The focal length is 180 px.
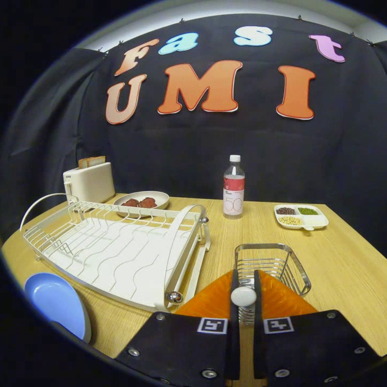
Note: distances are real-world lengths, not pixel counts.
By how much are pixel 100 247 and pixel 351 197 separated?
89.6cm

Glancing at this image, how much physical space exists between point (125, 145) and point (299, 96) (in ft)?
2.65

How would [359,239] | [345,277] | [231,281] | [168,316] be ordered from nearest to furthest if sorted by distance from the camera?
[168,316], [231,281], [345,277], [359,239]

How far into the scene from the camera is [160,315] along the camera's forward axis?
70mm

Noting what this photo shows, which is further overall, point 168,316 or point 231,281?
point 231,281

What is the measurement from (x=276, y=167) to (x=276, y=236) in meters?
0.37

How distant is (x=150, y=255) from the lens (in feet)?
1.03

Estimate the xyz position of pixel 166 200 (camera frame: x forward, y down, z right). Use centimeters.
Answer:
(59.8, 2.5, -9.4)

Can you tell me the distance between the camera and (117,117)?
762 millimetres

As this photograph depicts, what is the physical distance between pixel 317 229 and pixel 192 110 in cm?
66.0

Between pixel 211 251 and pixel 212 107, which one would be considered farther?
pixel 212 107

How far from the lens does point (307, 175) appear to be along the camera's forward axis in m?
0.59

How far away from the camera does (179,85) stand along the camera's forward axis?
0.62 metres

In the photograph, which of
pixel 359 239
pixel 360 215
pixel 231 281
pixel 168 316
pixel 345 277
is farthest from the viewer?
pixel 360 215

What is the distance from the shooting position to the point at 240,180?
443 mm

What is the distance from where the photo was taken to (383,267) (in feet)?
0.51

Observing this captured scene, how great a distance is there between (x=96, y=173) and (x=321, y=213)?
766 mm

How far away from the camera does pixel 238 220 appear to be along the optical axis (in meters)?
0.47

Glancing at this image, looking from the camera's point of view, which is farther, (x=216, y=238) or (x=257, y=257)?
(x=216, y=238)

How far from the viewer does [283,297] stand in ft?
0.27

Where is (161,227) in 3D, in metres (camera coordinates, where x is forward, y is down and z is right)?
(0.421, 0.091, -0.083)

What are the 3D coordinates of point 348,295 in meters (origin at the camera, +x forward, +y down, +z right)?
(0.138, 0.178, 0.212)

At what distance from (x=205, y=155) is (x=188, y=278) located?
0.55m
